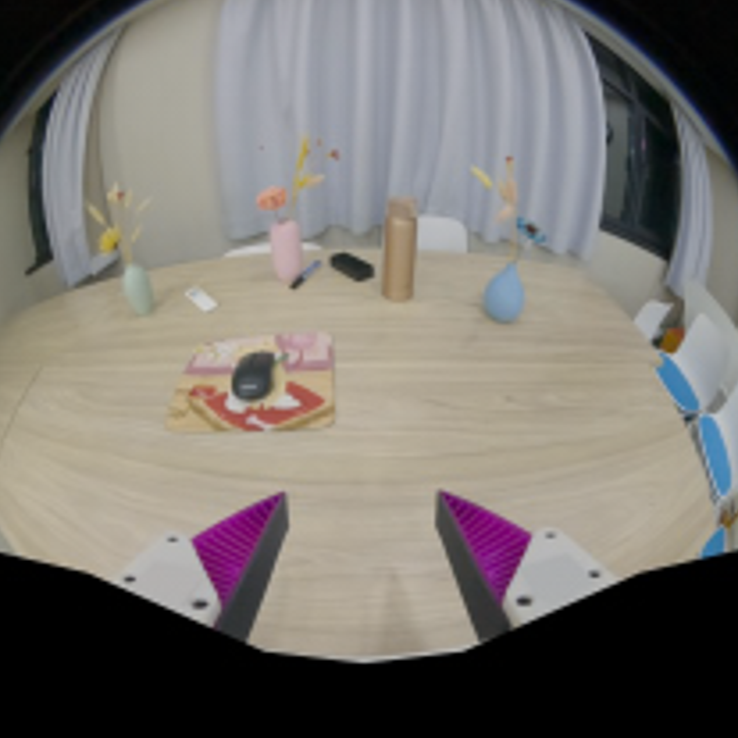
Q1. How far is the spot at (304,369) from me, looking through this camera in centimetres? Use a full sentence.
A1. The estimated depth of the spot at (304,369) from the camera is 47.9 centimetres.

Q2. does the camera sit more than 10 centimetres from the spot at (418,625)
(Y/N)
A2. Y

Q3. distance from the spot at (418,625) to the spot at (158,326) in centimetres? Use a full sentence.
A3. From the spot at (418,625) to the spot at (158,326) it is 71.8 centimetres.

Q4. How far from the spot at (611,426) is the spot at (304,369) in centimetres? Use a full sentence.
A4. The straight-line distance between the spot at (304,369) and the spot at (611,426) is 53.2 centimetres.

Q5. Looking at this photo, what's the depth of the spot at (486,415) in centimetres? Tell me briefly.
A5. The depth of the spot at (486,415) is 42.6 centimetres.

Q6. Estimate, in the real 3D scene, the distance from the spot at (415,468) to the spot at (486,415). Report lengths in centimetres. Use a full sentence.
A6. As the crow flies, the spot at (415,468) to the spot at (486,415) is 14.2 centimetres.

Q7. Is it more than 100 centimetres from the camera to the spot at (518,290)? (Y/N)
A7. N

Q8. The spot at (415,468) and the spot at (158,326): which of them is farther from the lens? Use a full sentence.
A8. For the spot at (415,468) versus the spot at (158,326), the deeper object is the spot at (158,326).

